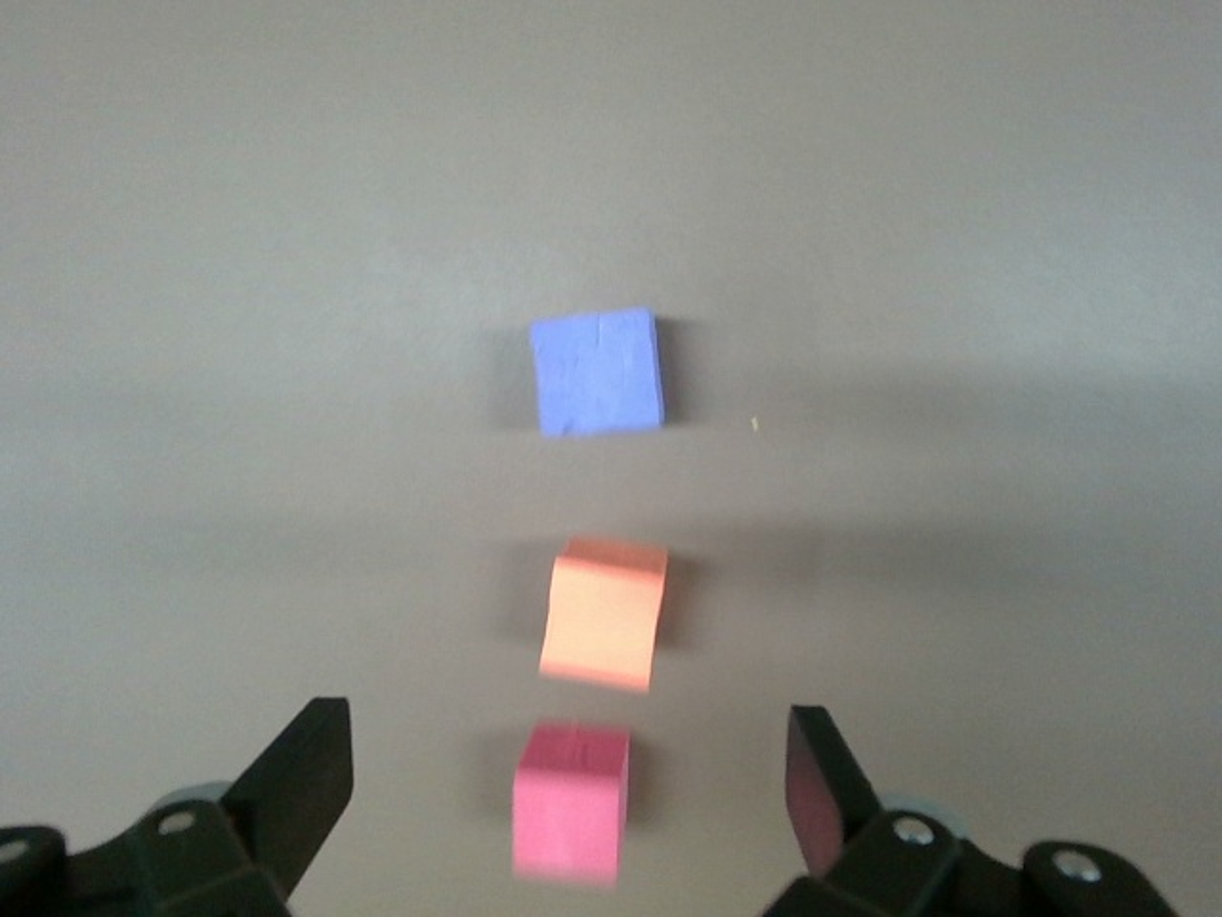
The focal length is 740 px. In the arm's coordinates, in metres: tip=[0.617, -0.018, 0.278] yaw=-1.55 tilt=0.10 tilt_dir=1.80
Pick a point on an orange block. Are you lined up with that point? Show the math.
Orange block: at (608, 583)
Going straight down, the gripper lands at: (648, 519)
Error right in the picture: about -0.017 m
Error up in the picture: about -0.023 m
Picture right, in the arm's axes = (cos(yaw), sin(yaw)) = (cos(-1.55), sin(-1.55)) = (0.021, -1.000)
Picture up, in the arm's axes = (-sin(yaw), cos(yaw)) = (1.000, 0.021)
Move = error right * picture right + error up * picture up = -0.017 * (0.021, -1.000) + (-0.023) * (1.000, 0.021) = (-0.023, 0.017) m
New position = tip + move = (0.617, -0.018) + (-0.023, 0.017) = (0.594, -0.001) m
Length of the move = sqrt((-0.023)^2 + 0.017^2) = 0.029 m
Lined up (within 0.02 m)? 0.029 >= 0.02, so no
